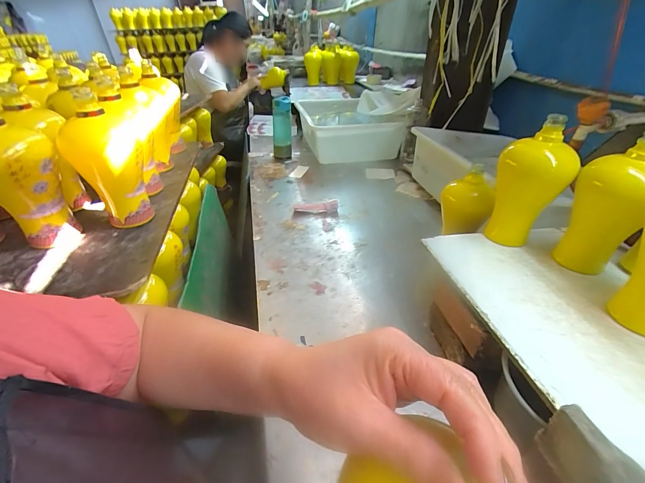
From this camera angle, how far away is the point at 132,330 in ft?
0.940

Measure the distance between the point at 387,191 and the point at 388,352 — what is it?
0.891 m

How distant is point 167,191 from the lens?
0.625 m

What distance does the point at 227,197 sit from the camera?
1.579m

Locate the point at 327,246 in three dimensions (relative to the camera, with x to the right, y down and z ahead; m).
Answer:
(0.013, 0.013, 0.745)

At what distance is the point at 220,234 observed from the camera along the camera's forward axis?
36.19 inches

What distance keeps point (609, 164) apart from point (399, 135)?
2.584 feet

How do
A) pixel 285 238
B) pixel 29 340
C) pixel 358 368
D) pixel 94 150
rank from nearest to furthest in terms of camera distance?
pixel 358 368
pixel 29 340
pixel 94 150
pixel 285 238

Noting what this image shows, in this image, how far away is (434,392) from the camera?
15.8 centimetres

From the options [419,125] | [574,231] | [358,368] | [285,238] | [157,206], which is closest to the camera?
[358,368]

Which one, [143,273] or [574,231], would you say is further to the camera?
[574,231]

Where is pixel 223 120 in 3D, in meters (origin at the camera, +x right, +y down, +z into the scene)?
(-0.479, -0.585, 1.527)

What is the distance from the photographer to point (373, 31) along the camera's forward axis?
6.274ft

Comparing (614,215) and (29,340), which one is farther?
(614,215)

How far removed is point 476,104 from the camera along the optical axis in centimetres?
102.7

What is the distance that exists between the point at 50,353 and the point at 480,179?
26.50 inches

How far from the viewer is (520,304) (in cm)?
43.5

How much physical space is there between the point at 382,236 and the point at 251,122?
3.457 ft

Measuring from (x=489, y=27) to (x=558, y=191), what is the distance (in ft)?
1.960

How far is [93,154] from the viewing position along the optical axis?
437 mm

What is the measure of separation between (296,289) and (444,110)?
724mm

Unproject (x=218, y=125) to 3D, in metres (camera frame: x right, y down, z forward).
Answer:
(-0.502, -0.563, 1.525)

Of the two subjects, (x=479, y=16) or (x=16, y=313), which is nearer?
(x=16, y=313)
